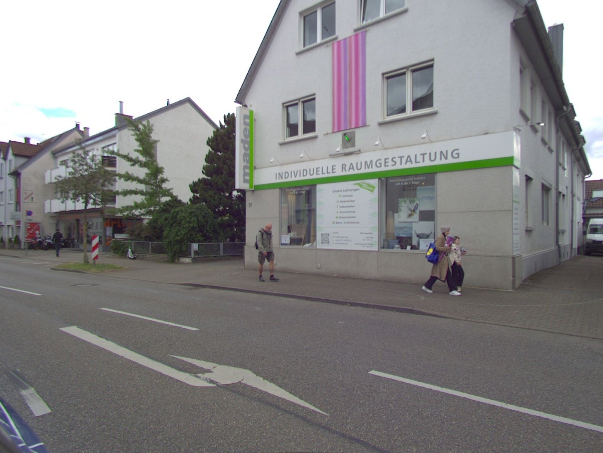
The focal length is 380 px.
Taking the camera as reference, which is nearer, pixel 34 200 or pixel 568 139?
pixel 568 139

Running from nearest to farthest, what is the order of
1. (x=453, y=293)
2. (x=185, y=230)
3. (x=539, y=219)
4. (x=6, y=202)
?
1. (x=453, y=293)
2. (x=539, y=219)
3. (x=185, y=230)
4. (x=6, y=202)

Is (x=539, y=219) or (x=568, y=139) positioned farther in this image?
(x=568, y=139)

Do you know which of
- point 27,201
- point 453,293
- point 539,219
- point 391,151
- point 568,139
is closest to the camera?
point 453,293

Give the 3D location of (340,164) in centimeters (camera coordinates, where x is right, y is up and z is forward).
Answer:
(127, 198, 1229)

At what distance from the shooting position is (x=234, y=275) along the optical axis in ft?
44.0

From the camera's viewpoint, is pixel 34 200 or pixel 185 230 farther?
pixel 34 200

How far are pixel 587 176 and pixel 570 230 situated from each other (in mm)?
14052

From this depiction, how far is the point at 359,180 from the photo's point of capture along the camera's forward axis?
11818 millimetres

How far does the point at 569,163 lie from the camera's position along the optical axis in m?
20.5

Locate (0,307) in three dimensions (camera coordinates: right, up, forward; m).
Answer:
(-6.26, -1.64, 7.87)

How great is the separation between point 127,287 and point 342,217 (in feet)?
22.7

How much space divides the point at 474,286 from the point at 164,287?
8.95 metres

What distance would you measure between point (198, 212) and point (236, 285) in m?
8.55

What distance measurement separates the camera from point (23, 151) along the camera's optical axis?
38.8m

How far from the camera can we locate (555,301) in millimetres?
7761

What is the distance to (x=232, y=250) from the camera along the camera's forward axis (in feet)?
70.0

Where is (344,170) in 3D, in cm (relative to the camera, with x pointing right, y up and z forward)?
(141, 175, 1217)

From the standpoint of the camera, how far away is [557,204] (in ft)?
52.1

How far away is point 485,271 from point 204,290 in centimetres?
758

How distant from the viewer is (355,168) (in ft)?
39.1

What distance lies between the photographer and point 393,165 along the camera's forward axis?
11.1 m

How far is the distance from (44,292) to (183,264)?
8.08 metres
